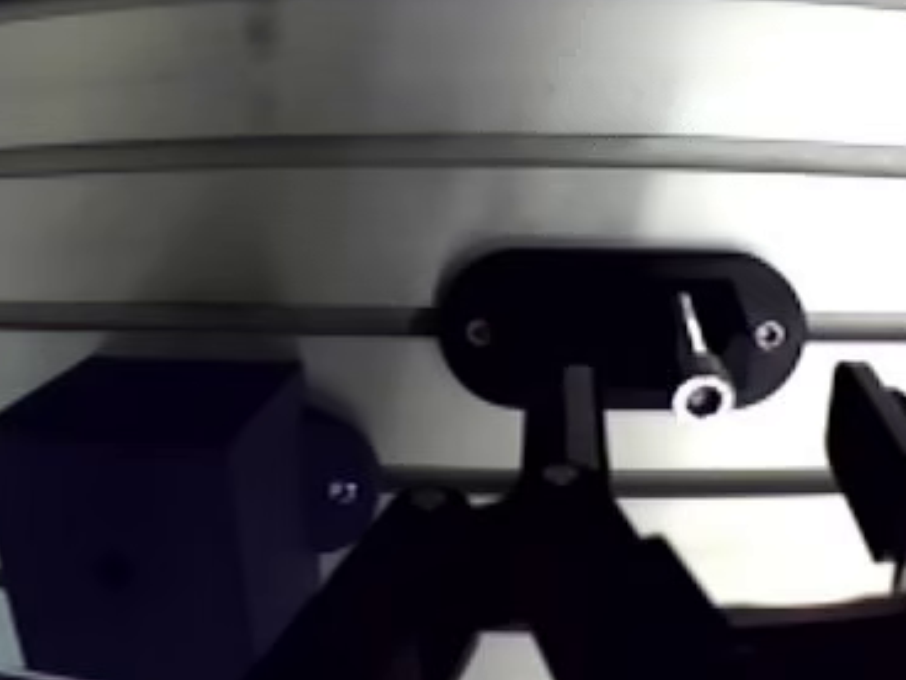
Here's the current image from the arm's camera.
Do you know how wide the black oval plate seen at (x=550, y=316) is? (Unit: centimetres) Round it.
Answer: It measures about 5 cm.
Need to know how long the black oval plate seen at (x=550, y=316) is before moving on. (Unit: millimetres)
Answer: Roughly 106 mm.
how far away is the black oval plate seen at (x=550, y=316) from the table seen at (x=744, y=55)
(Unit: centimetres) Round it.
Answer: It's about 9 cm.
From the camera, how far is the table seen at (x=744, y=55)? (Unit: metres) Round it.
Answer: The table seen at (x=744, y=55) sits about 0.26 m away.
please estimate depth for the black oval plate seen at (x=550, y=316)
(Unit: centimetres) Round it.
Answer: Approximately 26 cm.
